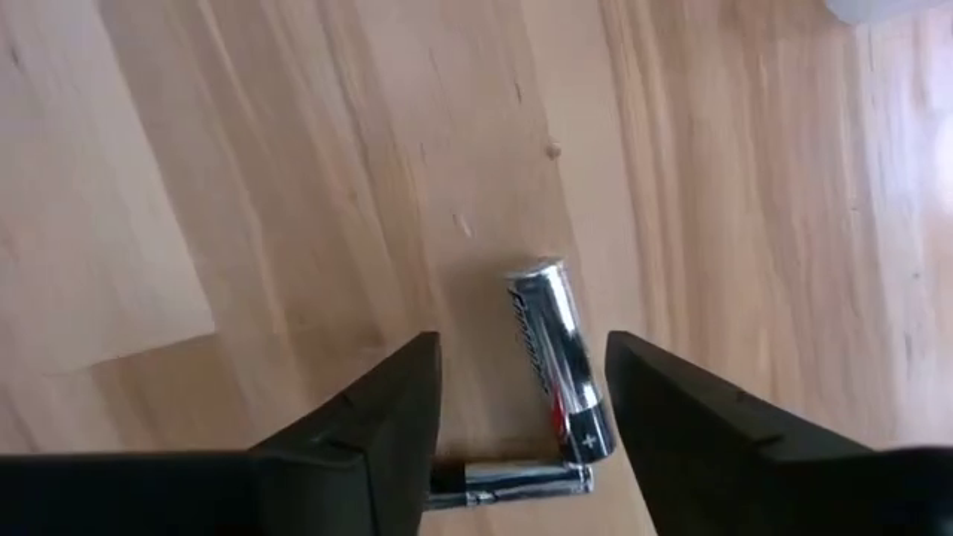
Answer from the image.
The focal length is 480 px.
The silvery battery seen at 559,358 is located 0.8cm from the end effector's fingertips.
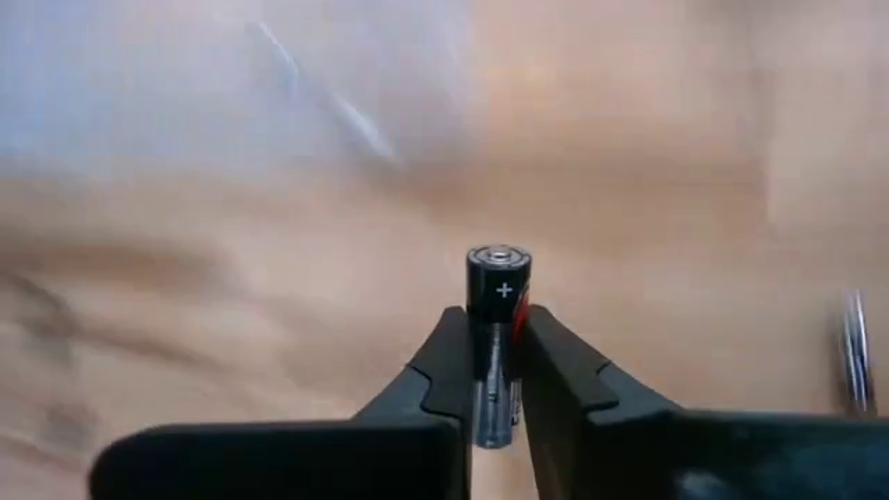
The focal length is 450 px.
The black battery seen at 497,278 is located 2.4cm from the end effector's fingertips.
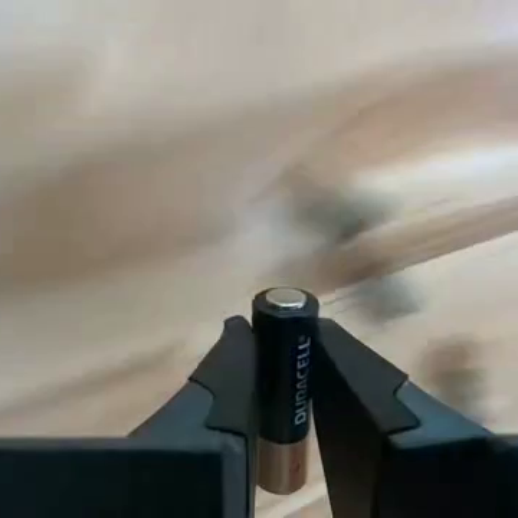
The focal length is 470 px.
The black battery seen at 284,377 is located 1.6cm from the end effector's fingertips.
